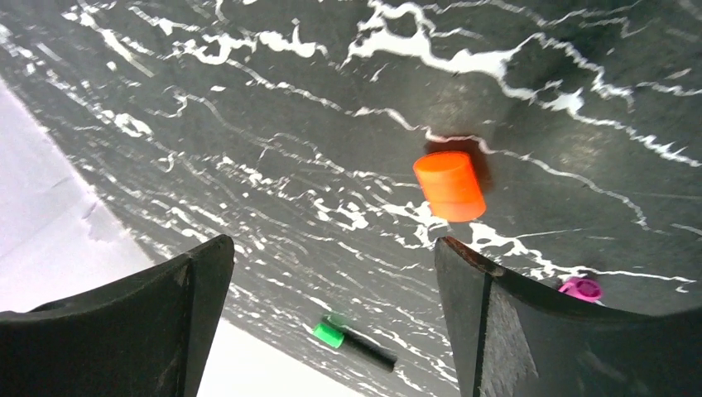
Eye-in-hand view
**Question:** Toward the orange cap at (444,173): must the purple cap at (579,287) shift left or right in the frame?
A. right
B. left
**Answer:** B

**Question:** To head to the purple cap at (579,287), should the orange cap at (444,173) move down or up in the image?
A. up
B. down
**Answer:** B

